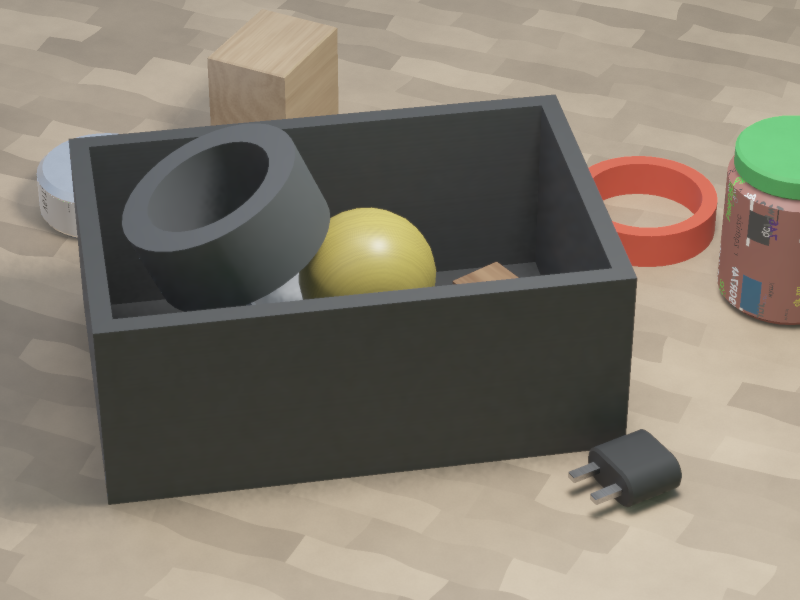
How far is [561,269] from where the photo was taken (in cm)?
148.3

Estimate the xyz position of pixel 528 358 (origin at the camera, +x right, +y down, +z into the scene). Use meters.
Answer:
(0.072, 0.033, 1.361)

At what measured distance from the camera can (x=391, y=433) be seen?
1375 millimetres

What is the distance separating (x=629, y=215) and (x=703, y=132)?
0.120m

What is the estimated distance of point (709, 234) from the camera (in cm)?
157.4

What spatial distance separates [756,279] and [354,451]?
0.941 ft

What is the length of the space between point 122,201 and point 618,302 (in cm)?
32.3

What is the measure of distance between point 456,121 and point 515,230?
0.094 m

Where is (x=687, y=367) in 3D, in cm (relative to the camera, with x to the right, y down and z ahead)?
(17.4, 4.1, 147.4)

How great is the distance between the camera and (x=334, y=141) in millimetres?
1480

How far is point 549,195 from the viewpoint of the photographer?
1.495 meters

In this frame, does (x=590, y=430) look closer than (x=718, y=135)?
Yes

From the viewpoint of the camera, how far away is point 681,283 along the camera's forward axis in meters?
1.545

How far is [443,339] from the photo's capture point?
1343mm

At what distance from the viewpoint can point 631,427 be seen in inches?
56.17

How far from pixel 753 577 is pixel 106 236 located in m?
0.451

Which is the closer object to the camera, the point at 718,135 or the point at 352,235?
the point at 352,235

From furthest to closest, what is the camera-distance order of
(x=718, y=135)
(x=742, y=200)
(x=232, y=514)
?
(x=718, y=135) > (x=742, y=200) > (x=232, y=514)

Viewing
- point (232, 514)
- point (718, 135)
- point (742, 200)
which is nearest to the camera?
point (232, 514)

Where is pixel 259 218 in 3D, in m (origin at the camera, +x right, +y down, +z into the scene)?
(-0.077, -0.045, 1.328)

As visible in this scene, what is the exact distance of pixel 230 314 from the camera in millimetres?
1314

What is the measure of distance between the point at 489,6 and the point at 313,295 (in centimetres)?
52.9
